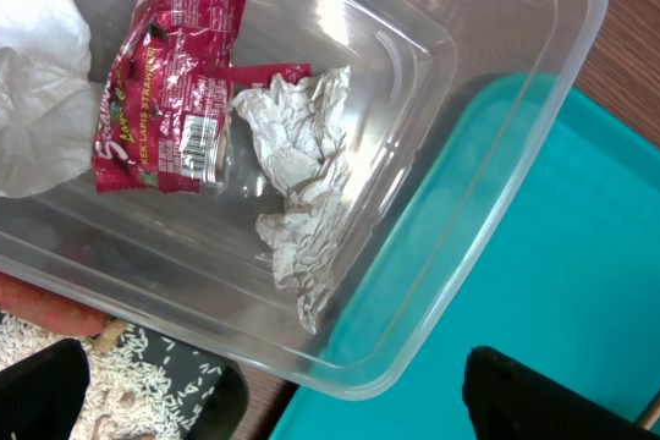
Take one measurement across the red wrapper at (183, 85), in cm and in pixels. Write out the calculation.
True span ≈ 10.6 cm
Endpoints: (95, 185), (240, 23)
Span in pixels = sqrt((240 - 95)^2 + (185 - 23)^2) = 217 px
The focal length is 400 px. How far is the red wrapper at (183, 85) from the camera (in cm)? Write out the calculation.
Distance = focal length * true span / span in pixels = 400 * 10.6 / 217 = 19.5 cm
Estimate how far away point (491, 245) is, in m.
0.268
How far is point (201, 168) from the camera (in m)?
0.215
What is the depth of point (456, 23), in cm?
23.1
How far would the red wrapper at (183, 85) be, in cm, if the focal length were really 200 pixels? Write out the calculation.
Distance = focal length * true span / span in pixels = 200 * 10.6 / 217 = 9.8 cm
